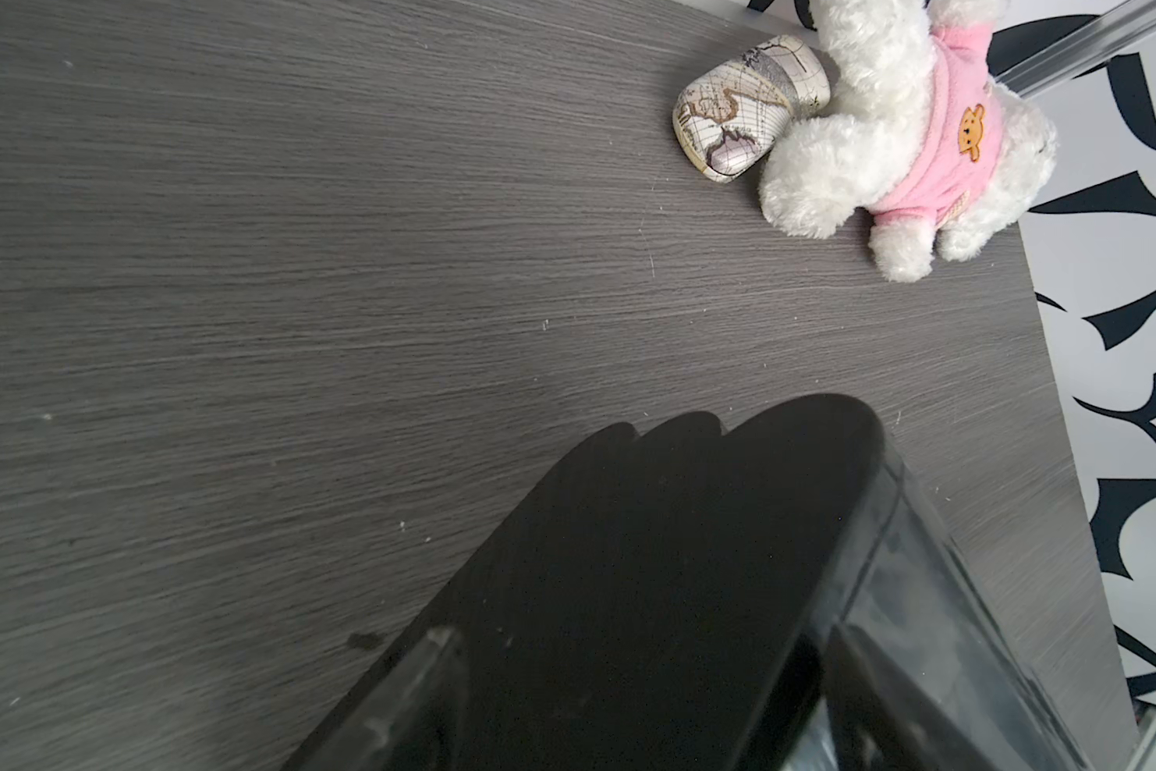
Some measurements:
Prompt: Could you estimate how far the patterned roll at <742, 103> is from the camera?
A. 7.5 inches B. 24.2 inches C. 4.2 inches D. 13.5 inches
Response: D

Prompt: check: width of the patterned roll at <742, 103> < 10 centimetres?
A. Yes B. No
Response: A

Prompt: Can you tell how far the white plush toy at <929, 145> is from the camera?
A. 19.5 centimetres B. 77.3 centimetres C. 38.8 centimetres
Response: C

